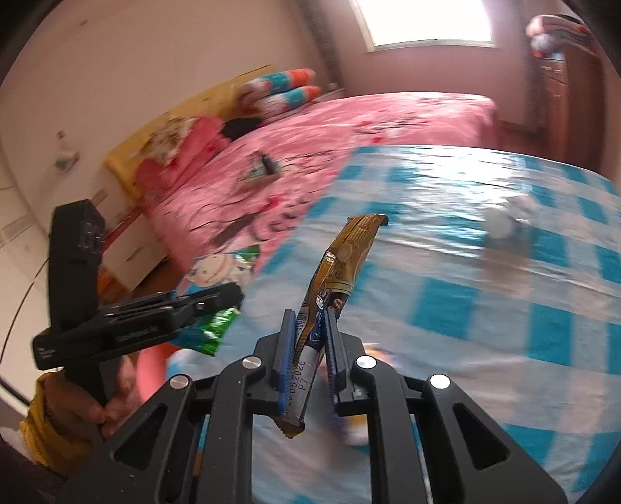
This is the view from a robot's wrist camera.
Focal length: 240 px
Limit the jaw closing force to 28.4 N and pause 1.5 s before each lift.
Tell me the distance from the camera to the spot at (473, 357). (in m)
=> 0.15
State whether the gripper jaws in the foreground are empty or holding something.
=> Holding something
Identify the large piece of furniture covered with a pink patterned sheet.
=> It is a bed.
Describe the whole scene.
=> A black gripper holds a narrow gold-brown wrapper over a surface covered with a blue and white checked cloth, while a hand at the left holds another black device near a green and white packet. Behind them is a bedroom with a pink-covered bed, a bright window and a dark wooden cabinet.
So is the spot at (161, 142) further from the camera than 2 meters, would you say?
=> no
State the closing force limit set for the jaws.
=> 28.4 N
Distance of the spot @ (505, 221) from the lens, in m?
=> 0.19
